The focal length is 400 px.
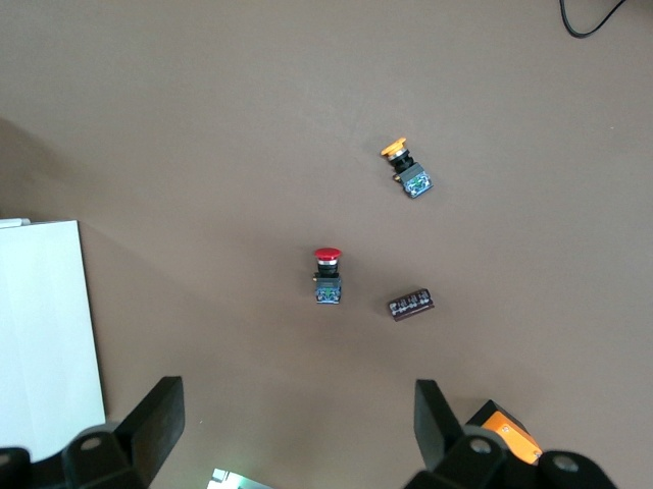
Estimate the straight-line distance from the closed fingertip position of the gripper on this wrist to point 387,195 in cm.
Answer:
44.1

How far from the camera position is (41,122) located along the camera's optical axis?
59.0 centimetres

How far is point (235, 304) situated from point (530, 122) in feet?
1.657

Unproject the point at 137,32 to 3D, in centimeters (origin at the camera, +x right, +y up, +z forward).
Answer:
(-27.4, 30.6, 55.9)

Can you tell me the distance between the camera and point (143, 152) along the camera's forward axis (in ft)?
1.925

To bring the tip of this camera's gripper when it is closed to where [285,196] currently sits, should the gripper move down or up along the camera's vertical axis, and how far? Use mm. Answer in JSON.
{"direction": "up", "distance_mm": 134}

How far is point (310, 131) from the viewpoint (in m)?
0.566

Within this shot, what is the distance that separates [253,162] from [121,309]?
1.051 ft

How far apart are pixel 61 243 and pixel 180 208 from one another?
175mm

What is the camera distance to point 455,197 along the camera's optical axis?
1.862 feet

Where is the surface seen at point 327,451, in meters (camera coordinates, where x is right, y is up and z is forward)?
(-0.003, -0.340, 0.648)

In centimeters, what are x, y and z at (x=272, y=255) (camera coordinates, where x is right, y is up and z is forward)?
(-8.5, -1.4, 60.0)

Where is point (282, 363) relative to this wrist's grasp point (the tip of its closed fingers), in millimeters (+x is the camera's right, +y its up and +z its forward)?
(-64, -127, 464)

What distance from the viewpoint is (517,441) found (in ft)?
1.862

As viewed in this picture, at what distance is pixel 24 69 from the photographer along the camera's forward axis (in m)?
0.578

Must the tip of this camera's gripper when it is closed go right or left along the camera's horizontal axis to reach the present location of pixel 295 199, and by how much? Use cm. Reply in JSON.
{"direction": "left", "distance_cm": 3.9}

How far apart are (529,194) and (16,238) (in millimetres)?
681

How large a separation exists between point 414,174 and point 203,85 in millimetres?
327

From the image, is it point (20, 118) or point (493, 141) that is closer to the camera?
point (493, 141)

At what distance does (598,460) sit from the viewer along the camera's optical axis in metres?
0.618

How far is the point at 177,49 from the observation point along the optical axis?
0.559 meters

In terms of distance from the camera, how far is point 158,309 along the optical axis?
0.627m

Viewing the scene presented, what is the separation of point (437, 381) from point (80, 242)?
1.973 feet

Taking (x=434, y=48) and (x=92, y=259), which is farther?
(x=92, y=259)

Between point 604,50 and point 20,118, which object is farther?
point 20,118
